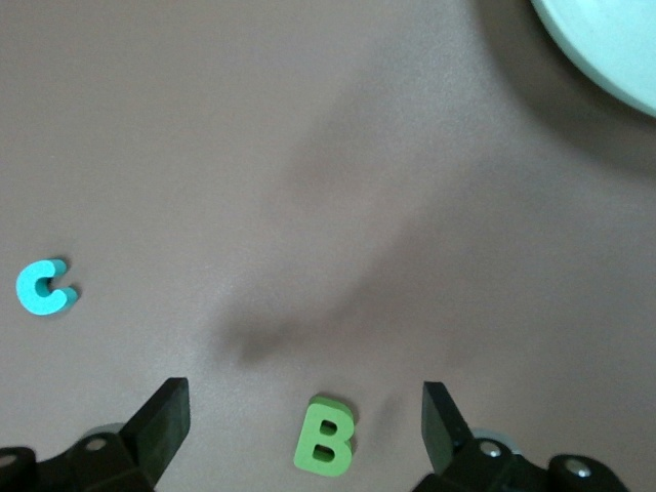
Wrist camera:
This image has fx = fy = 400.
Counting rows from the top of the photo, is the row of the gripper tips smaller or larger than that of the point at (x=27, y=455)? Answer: The row number is smaller for the gripper tips.
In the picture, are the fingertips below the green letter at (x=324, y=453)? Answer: No.
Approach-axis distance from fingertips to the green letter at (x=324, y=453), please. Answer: 1.3 cm or so.
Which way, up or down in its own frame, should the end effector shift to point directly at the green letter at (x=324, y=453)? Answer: Go down.
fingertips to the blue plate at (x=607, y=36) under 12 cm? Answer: No.
